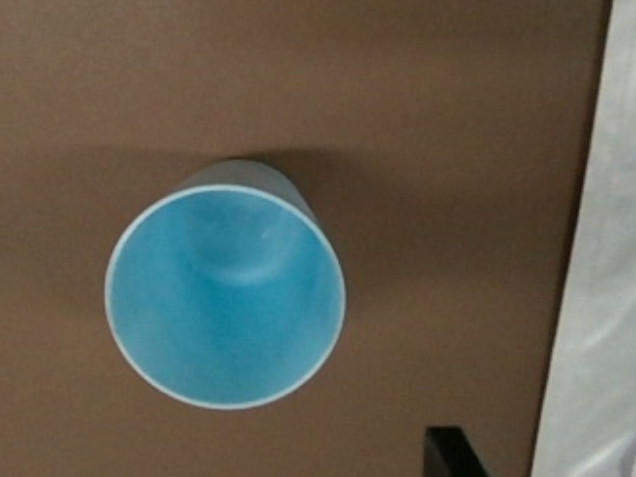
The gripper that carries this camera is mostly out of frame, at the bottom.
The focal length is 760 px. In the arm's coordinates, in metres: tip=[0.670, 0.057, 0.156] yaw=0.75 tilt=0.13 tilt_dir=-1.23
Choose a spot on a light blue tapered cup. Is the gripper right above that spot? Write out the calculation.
Light blue tapered cup: pixel (226, 283)
Going straight down, the gripper lands at: (246, 245)
Offset right in the image ~ -0.009 m
Offset up in the image ~ -0.016 m
Image right, in the arm's axes = (cos(yaw), sin(yaw)) = (cos(0.75), sin(0.75)) = (0.732, 0.682)
Image up, in the arm's axes = (-sin(yaw), cos(yaw)) = (-0.682, 0.732)
Move = offset right * image right + offset up * image up = -0.009 * (0.732, 0.682) + (-0.016) * (-0.682, 0.732) = (0.004, -0.018) m
Goal = tip + move = (0.670, 0.057) + (0.004, -0.018) = (0.674, 0.039) m
Length of the move = sqrt(0.004**2 + (-0.018)**2) = 0.018 m
Lined up (within 0.02 m)? 0.018 < 0.02, so yes
